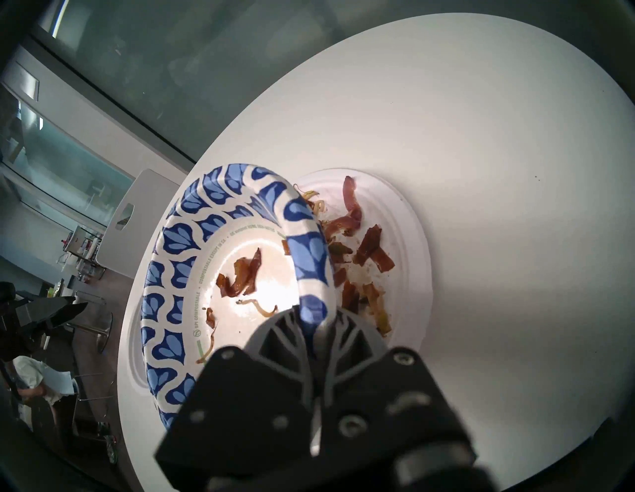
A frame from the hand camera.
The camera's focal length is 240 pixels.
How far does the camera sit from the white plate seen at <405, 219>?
About 18.0 centimetres.
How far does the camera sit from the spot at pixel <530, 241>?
About 14.1 centimetres.
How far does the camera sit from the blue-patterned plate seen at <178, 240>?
About 18.5 centimetres.
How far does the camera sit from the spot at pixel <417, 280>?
About 15.5 centimetres.
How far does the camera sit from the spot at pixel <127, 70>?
About 73.2 centimetres.
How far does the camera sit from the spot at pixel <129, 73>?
About 74.6 centimetres.
